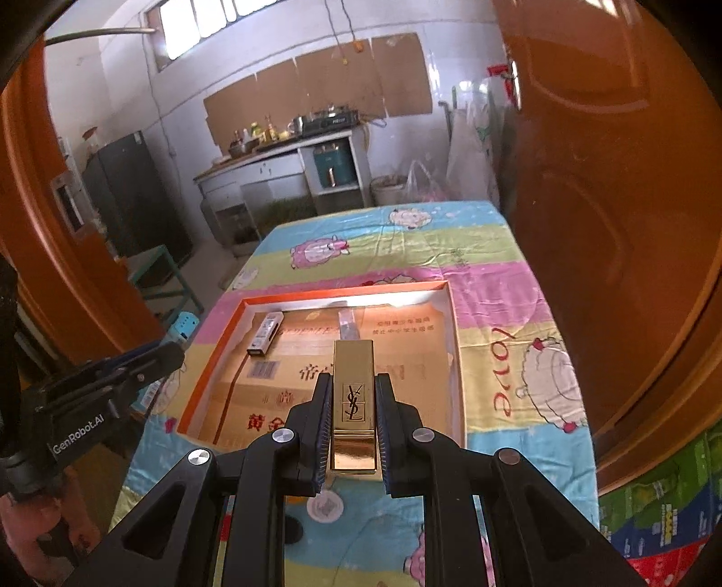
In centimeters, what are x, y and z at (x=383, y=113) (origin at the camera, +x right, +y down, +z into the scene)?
(19.4, -139.2, 162.0)

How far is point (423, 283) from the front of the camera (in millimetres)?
336

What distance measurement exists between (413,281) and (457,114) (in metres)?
1.370

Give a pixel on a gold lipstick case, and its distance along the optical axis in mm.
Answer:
[353,398], 110 mm

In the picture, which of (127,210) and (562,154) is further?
(127,210)

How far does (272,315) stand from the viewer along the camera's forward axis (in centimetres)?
38.9

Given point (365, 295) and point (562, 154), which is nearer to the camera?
point (365, 295)

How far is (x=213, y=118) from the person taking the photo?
1734 millimetres

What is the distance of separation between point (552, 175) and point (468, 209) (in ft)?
1.145

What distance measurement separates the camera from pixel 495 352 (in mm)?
279

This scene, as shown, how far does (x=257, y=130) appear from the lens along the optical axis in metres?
1.764

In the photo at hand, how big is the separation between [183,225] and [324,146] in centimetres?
190.6

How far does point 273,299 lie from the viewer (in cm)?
39.5

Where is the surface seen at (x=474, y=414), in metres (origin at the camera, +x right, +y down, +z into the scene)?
(0.112, 0.099, 0.234)

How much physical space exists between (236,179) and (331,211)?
28.02 inches

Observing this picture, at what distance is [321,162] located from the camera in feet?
5.238

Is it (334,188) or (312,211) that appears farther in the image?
(312,211)

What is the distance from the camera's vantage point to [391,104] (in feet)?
5.133
